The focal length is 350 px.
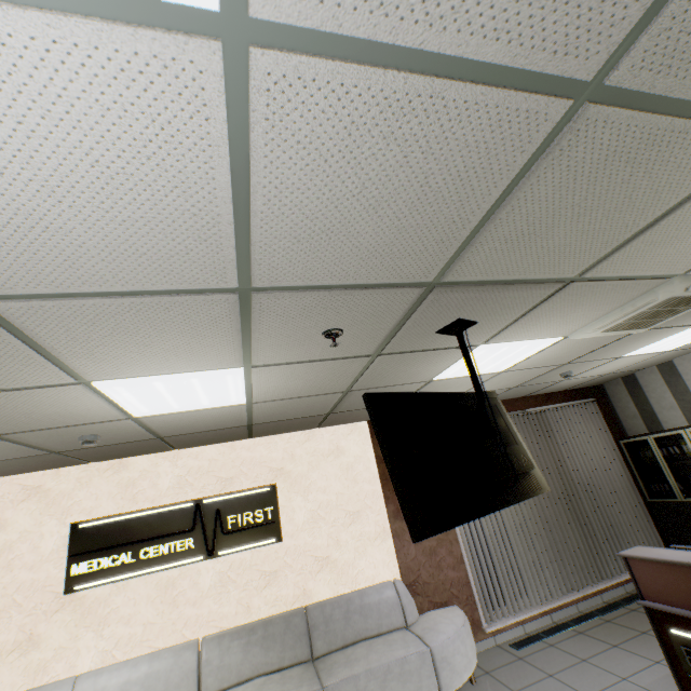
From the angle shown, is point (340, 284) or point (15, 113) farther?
point (340, 284)

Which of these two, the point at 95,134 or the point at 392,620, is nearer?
the point at 95,134

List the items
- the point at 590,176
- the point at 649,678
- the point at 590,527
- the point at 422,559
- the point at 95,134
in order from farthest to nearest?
the point at 590,527
the point at 422,559
the point at 649,678
the point at 590,176
the point at 95,134

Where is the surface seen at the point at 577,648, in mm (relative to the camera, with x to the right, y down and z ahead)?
(2883, 3770, 4301)

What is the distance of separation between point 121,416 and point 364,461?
3.50 metres

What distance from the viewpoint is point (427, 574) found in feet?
16.2

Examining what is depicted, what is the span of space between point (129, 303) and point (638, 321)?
397 cm

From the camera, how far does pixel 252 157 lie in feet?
3.28

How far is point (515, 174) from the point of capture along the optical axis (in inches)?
49.8

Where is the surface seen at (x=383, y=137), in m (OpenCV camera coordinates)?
(0.11, -0.62, 1.03)

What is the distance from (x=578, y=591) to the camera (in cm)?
520

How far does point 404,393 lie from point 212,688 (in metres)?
4.04

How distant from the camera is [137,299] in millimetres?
1515

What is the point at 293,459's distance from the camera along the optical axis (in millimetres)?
5156

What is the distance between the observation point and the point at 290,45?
2.57ft

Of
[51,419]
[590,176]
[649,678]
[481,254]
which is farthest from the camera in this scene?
[649,678]

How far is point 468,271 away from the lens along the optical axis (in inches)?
72.6

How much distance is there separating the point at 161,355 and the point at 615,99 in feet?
7.63

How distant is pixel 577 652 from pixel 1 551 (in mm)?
6939

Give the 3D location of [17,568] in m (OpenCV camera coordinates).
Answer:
(-3.76, 2.56, 3.96)

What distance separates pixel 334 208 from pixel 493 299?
142 cm

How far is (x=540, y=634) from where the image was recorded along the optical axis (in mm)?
4777
